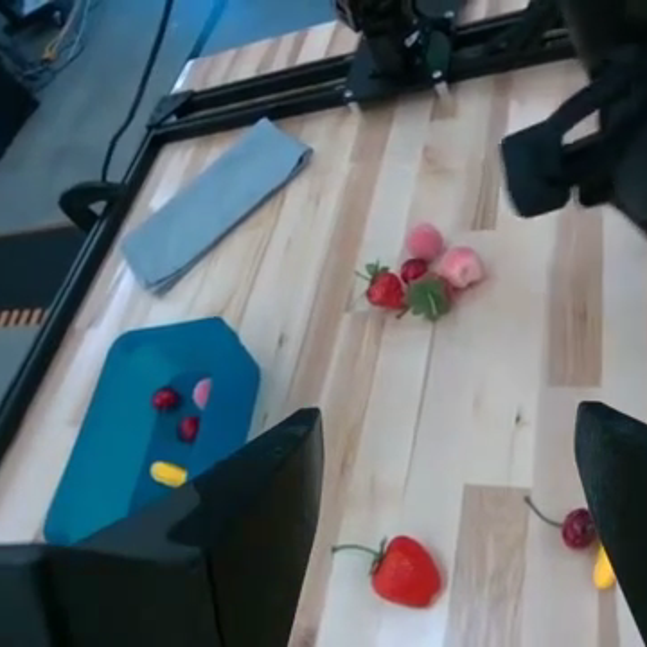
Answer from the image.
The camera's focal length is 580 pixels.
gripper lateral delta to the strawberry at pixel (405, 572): 0.003 m to the left
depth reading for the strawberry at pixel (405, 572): 0.362 m
